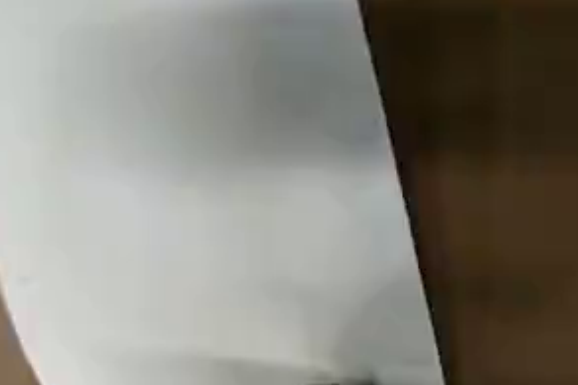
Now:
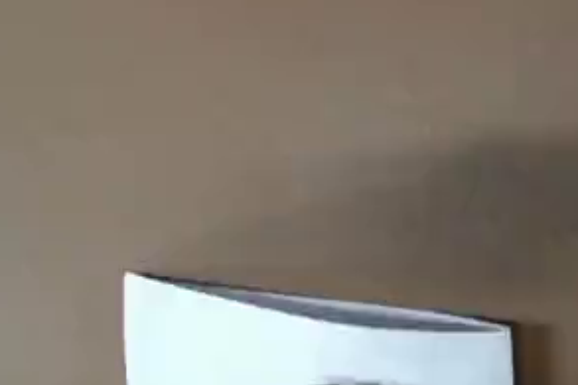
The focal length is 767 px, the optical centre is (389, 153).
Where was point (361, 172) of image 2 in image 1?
out of view
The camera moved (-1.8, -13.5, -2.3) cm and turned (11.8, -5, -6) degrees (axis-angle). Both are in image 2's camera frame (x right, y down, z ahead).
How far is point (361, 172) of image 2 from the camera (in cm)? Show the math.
Match in image 1: out of view, so can't triangulate
Estimated depth ≈ 17.9 cm
